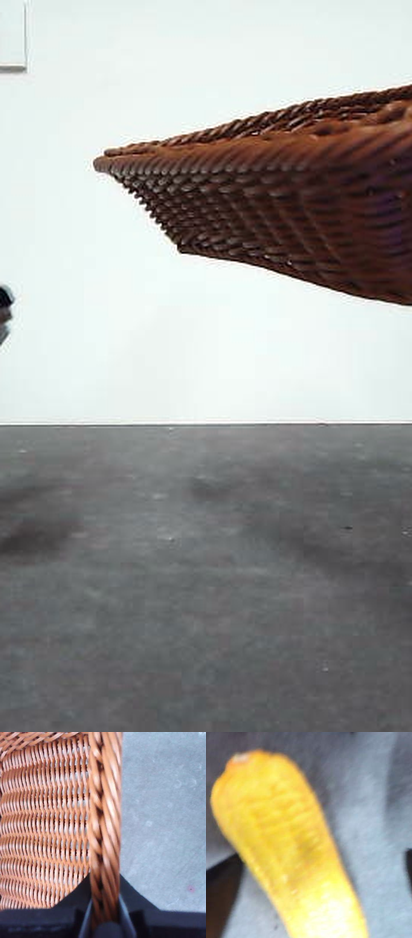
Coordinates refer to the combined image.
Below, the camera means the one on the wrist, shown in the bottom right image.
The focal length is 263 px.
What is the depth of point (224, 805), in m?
0.106
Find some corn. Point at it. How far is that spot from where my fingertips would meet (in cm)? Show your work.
Where the fingertips would meet: pixel (325, 858), depth ≈ 13.3 cm
Corn: pixel (285, 851), depth ≈ 10.9 cm
Forward = object depth - fingertip depth = 10.9 - 13.3 = -2.4 cm
Right of the fingertips ≈ -1.6 cm
Down from the fingertips ≈ -0.7 cm
Straight-line distance = √(forward² + right² + down²) = √((-2.4)² + (-1.6)² + (-0.7)²) = 3.0 cm
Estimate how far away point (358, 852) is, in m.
0.166
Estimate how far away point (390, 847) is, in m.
0.172
